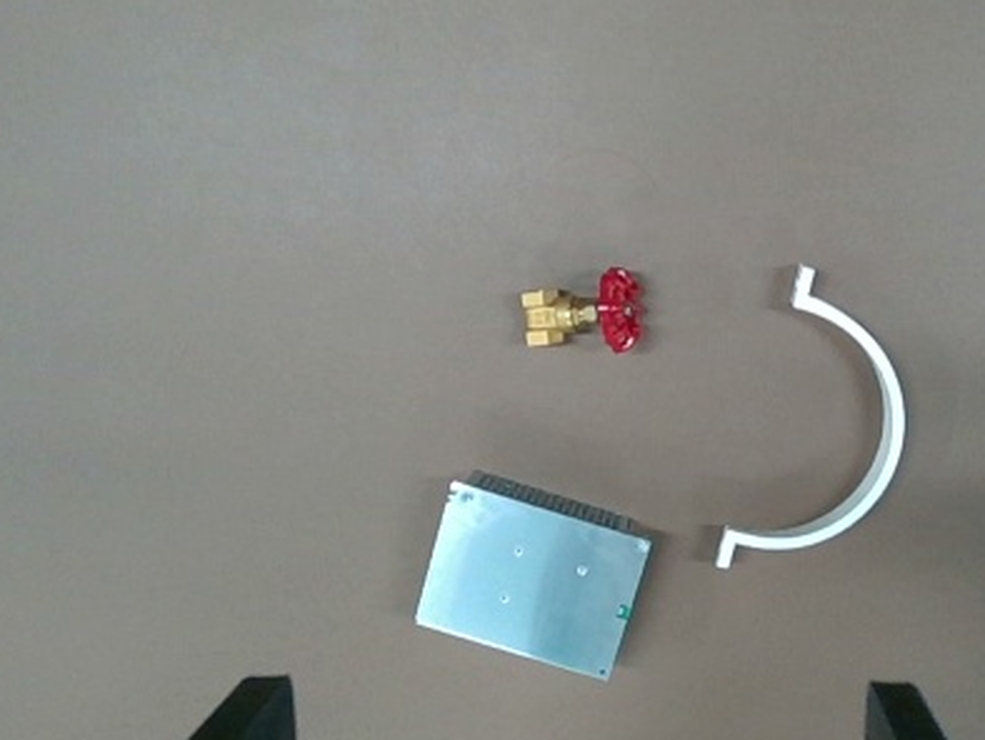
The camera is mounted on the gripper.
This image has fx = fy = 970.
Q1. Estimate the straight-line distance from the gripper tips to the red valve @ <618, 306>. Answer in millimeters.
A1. 427

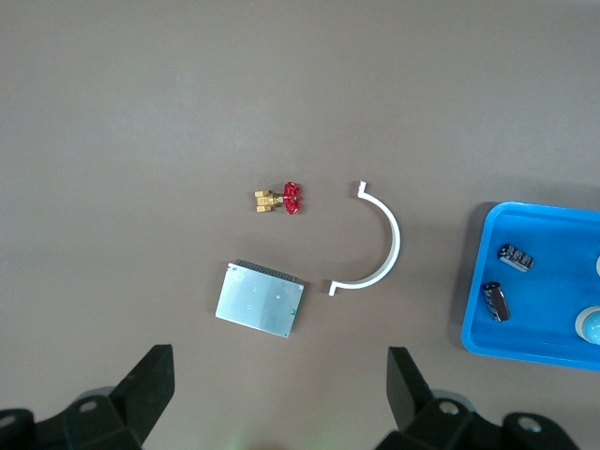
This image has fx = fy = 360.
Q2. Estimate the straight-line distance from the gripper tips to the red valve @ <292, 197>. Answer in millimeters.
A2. 424

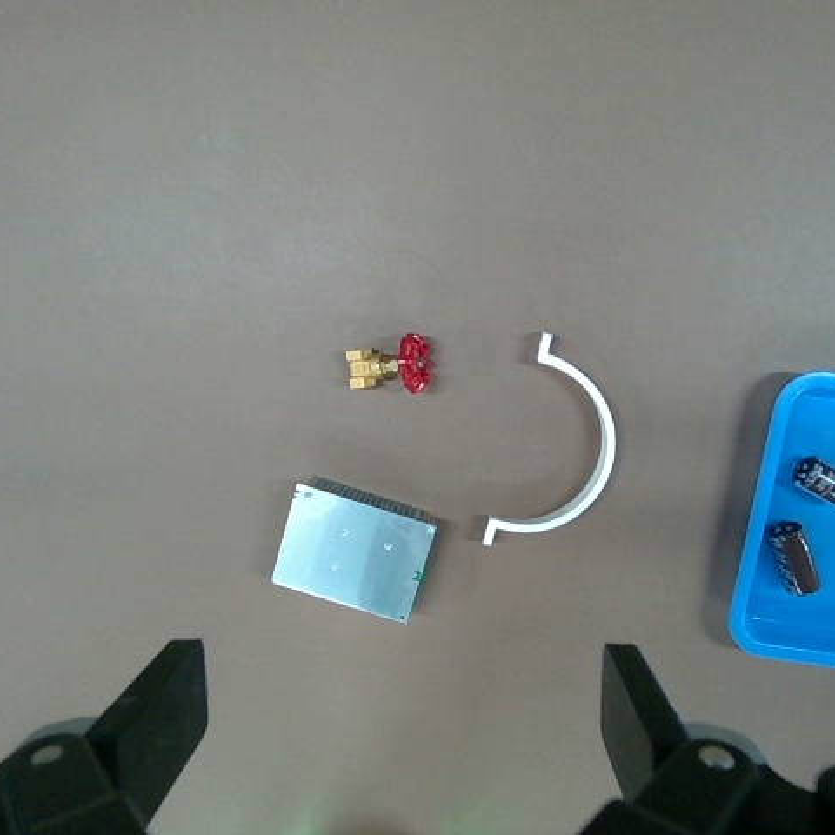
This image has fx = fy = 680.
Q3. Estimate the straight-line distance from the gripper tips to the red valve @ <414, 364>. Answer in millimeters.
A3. 423

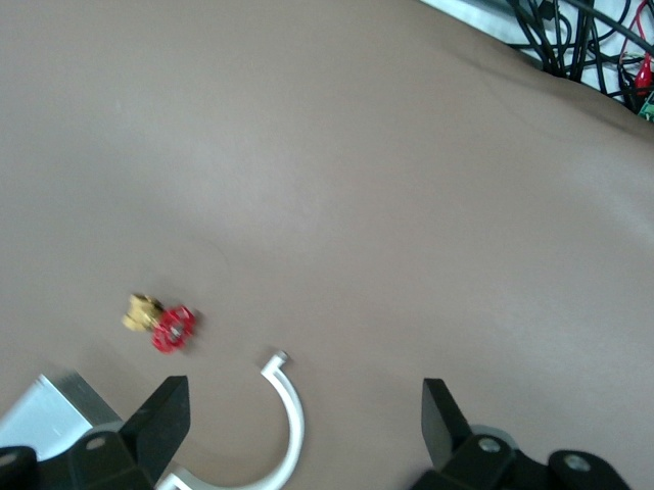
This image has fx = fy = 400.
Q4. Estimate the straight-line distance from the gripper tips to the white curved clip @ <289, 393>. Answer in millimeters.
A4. 271

